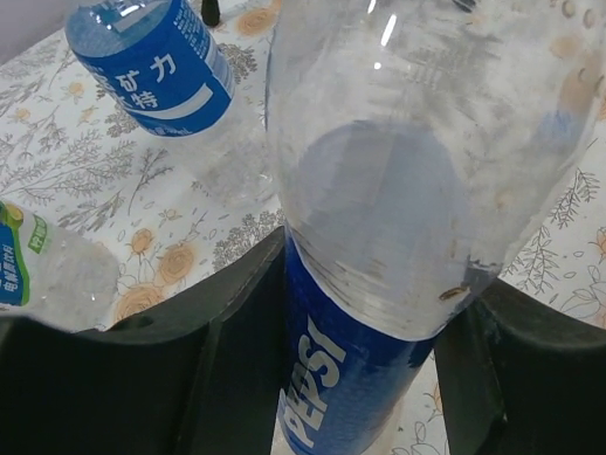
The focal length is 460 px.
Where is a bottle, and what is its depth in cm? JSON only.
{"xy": [133, 30], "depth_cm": 21.4}
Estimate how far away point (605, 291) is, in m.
0.28
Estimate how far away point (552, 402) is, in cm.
5.4
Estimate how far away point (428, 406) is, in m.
0.26
